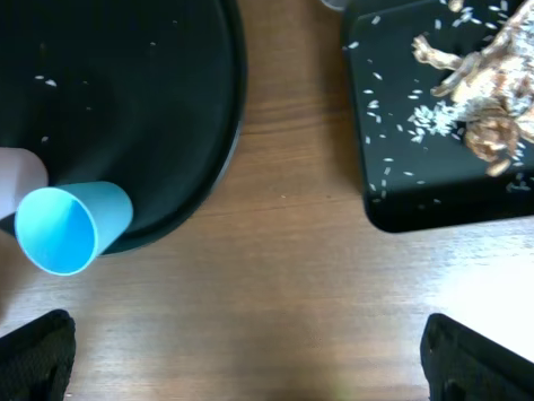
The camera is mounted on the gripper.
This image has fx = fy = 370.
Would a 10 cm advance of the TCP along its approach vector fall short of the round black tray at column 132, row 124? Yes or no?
Yes.

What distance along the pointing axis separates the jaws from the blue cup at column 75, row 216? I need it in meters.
0.247 m.

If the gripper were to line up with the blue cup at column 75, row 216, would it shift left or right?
Left.

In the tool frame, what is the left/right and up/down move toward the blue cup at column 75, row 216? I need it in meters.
Left 0.170 m, then down 0.095 m.

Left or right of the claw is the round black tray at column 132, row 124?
Left.

